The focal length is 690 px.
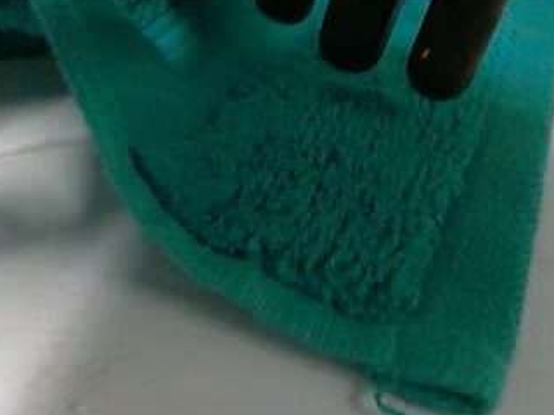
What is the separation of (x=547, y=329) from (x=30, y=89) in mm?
112

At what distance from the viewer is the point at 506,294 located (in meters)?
0.11

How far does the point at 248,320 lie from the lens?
0.336 ft

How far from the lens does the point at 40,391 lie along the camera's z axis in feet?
0.28

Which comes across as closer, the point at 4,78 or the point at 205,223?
the point at 205,223

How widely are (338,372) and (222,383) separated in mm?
16

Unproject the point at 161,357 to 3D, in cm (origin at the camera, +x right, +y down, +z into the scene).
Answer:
(-1.6, 2.0, 9.4)

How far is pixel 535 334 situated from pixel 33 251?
0.255 feet

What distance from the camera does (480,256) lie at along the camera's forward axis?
11.8cm

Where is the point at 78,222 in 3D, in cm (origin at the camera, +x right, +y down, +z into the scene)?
(-3.4, 0.3, 11.5)

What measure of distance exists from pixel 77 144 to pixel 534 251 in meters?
0.09

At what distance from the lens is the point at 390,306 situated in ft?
0.35

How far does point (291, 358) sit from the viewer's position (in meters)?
0.10

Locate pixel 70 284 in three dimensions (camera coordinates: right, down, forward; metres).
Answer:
(-0.032, 0.012, 0.103)

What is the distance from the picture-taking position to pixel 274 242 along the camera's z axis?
111 mm

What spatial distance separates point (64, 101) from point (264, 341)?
77 mm

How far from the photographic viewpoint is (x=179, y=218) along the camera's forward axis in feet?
0.37

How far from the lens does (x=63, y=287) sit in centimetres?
10.2

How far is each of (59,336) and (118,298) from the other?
11 mm
